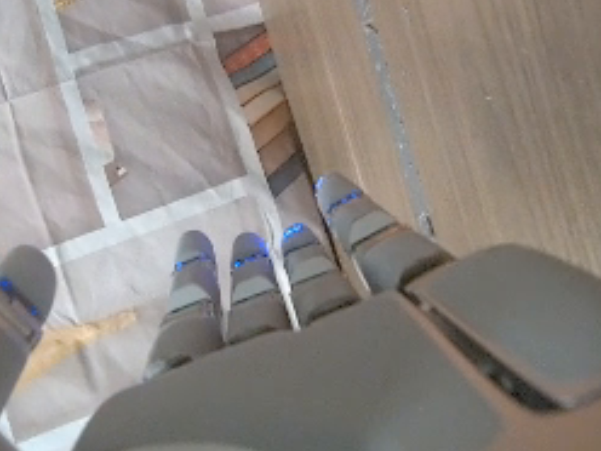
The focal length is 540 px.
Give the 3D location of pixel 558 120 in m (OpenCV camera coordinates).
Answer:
(0.086, -0.033, 0.196)

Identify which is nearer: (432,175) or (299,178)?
(432,175)

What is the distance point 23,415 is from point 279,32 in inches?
16.29

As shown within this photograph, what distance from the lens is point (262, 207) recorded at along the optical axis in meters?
0.536

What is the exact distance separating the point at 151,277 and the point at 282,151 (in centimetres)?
17.4

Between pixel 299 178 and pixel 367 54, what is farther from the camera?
pixel 299 178

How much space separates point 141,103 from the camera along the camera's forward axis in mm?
523

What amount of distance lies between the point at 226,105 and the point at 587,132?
1.326ft

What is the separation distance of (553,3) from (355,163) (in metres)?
0.240

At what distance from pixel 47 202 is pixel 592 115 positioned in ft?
1.528

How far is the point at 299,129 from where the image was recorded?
0.553 metres

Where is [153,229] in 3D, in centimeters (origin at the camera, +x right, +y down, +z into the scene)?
(-14.6, 0.3, 51.8)

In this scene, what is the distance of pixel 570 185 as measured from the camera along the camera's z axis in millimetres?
200

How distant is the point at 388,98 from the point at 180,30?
1.022 feet

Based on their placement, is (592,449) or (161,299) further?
(161,299)

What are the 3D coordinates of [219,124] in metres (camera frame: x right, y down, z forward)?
(-0.085, -0.093, 0.537)

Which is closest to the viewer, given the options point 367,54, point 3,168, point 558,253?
point 558,253

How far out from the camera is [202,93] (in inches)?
21.20

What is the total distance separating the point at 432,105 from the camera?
0.901 ft

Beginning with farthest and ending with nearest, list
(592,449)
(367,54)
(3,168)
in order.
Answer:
1. (3,168)
2. (367,54)
3. (592,449)

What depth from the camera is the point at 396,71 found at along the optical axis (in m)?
0.302

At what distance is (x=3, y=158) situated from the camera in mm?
496

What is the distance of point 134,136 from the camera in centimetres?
51.8
